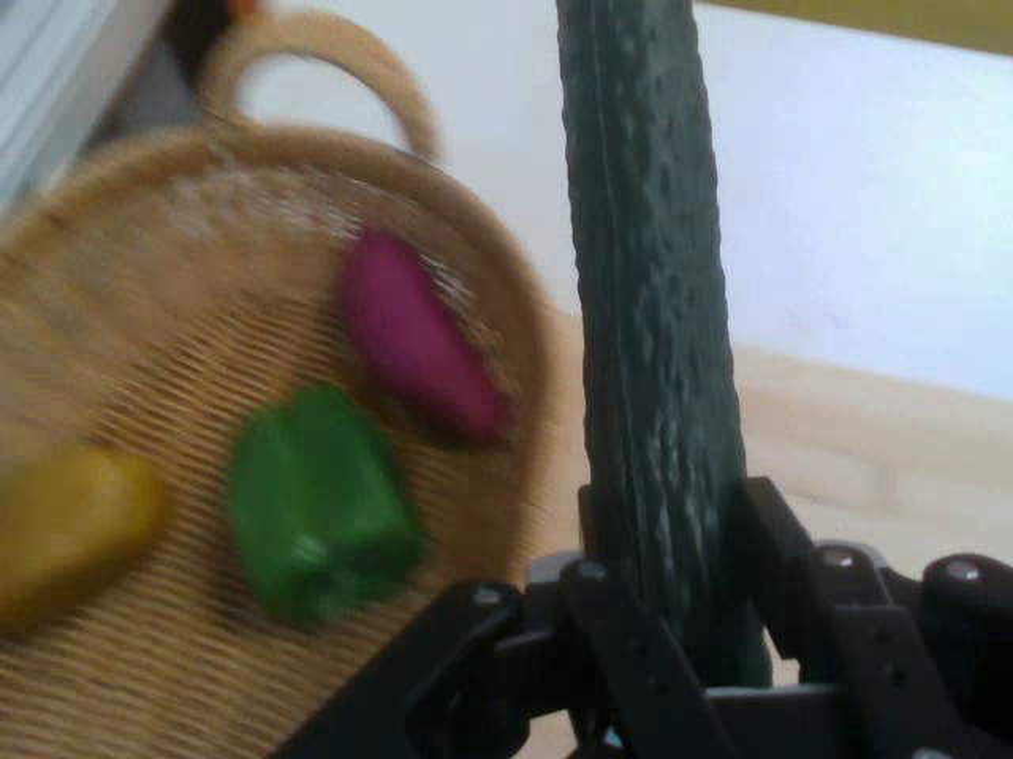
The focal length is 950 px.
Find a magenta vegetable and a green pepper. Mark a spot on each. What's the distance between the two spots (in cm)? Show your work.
Magenta vegetable: at (420, 339), depth ≈ 41.5 cm
Green pepper: at (318, 498), depth ≈ 36.3 cm
Difference across the image ≈ 7.1 cm
Depth difference = 41.5 − 36.3 = 5.2 cm
Straight-line distance = √(difference across the image² + depth difference²) = √(7.1² + 5.2²) = 8.8 cm
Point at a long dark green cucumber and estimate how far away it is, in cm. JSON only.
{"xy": [649, 302], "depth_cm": 17.2}
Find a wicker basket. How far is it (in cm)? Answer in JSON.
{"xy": [128, 317], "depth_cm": 45.1}
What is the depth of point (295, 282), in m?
0.471
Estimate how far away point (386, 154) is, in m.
0.442
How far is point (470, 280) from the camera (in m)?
0.444
